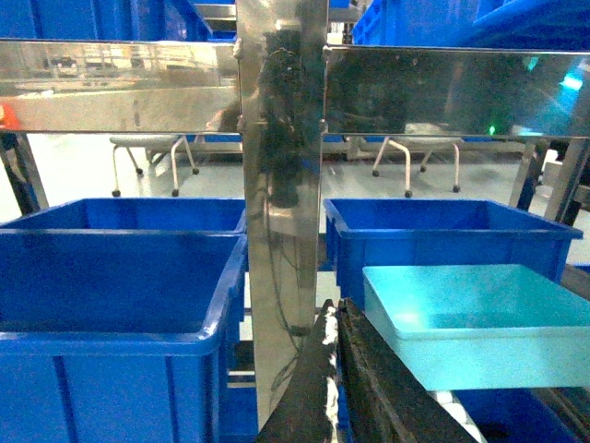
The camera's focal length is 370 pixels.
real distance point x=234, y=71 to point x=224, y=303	28 cm
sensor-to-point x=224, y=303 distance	40 cm
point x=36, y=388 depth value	34 cm
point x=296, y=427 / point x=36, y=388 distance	38 cm
